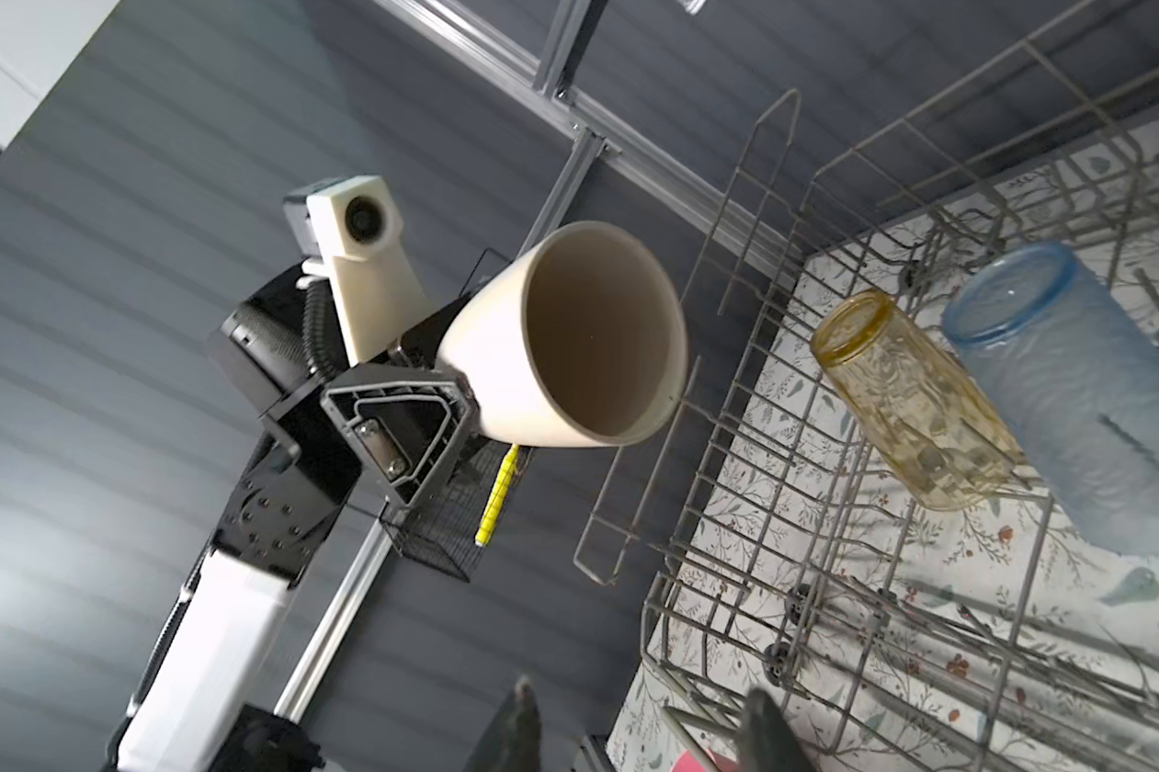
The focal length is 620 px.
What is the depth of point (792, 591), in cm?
56.6
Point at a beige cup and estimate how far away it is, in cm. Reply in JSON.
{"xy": [568, 341], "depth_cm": 27.0}
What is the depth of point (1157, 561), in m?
0.35
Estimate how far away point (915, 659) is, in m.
0.44
